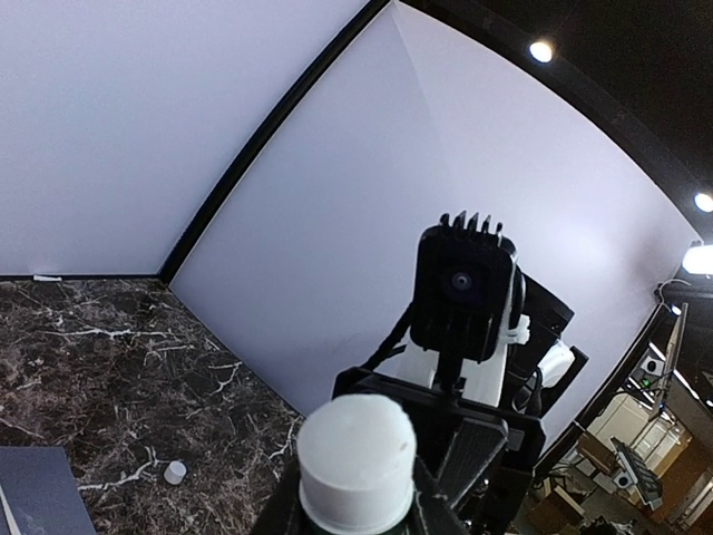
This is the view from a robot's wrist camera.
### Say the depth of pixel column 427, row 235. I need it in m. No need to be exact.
0.13 m

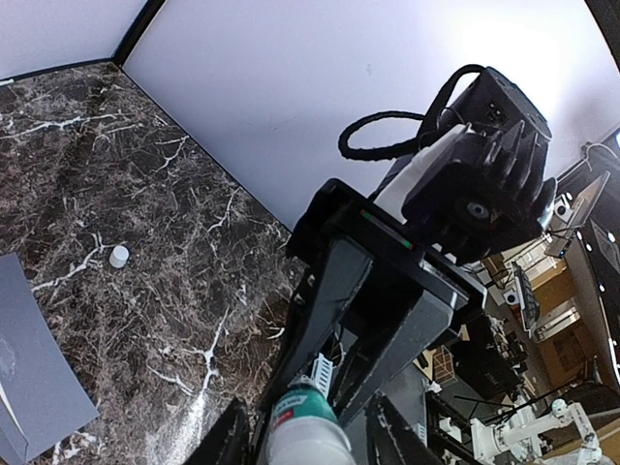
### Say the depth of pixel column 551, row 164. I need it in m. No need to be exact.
0.65 m

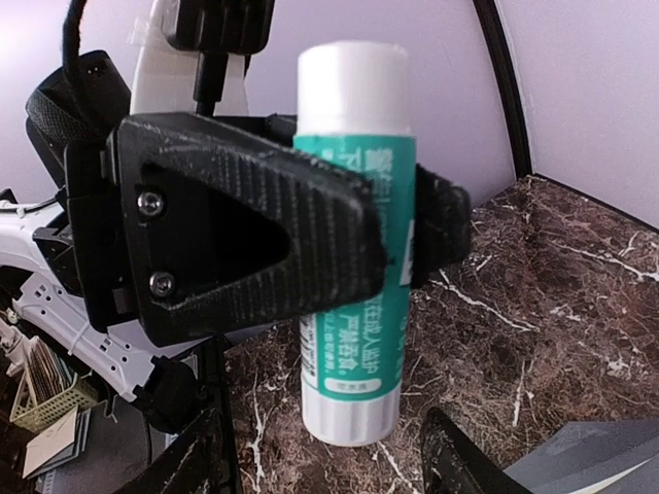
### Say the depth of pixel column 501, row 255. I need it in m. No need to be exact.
0.51 m

